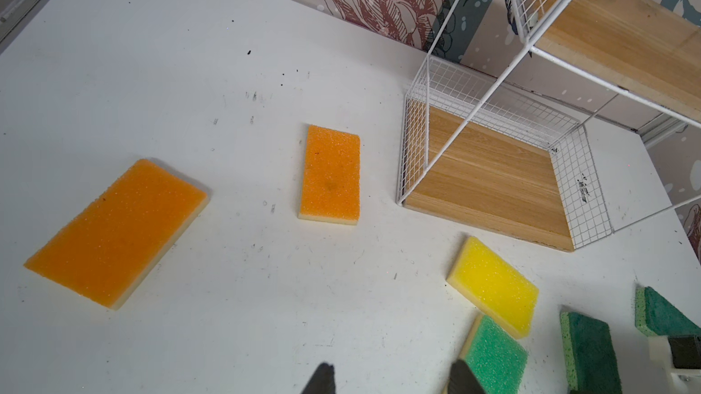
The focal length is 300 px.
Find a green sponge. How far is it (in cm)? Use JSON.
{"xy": [660, 318], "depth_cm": 47.3}
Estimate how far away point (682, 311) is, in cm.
53.2
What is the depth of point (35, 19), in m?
0.34
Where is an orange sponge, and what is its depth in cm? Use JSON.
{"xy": [106, 249], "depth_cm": 25.4}
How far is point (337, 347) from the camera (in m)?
0.31
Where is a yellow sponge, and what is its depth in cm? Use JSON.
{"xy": [484, 277], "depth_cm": 38.5}
